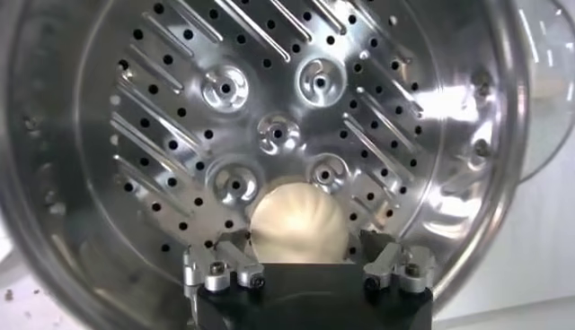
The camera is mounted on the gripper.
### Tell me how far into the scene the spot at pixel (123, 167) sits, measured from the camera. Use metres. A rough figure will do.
0.21 meters

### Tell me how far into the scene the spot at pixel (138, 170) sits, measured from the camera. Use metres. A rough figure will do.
0.22 meters

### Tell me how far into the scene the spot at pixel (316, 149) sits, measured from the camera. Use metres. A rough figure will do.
0.24 meters

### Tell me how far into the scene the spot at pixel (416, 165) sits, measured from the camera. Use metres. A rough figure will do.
0.25 meters

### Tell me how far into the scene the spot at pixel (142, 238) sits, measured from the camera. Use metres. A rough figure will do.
0.24 meters

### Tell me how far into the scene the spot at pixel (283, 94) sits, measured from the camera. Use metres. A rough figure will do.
0.23 meters

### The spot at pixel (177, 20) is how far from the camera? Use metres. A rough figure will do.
0.21 meters

